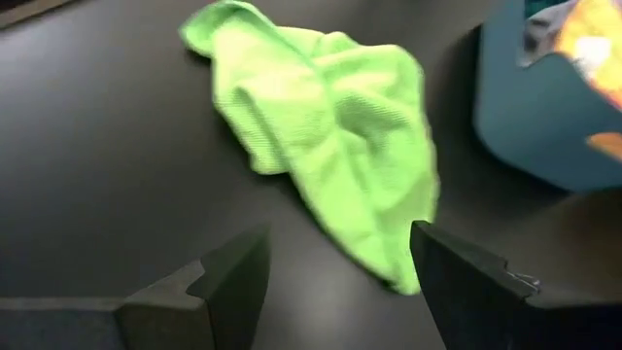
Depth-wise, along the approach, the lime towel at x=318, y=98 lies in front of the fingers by 15.6 cm.
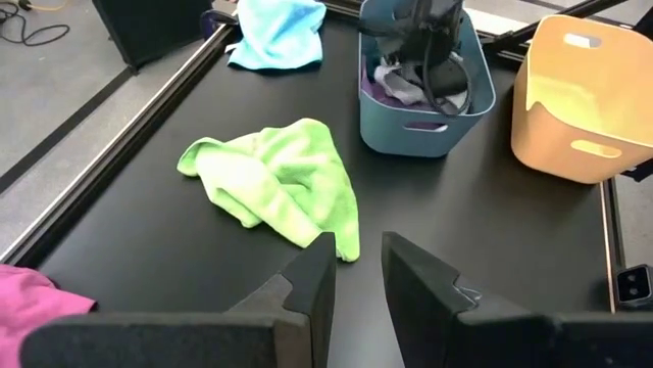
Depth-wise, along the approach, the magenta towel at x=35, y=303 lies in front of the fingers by 19.6 cm.
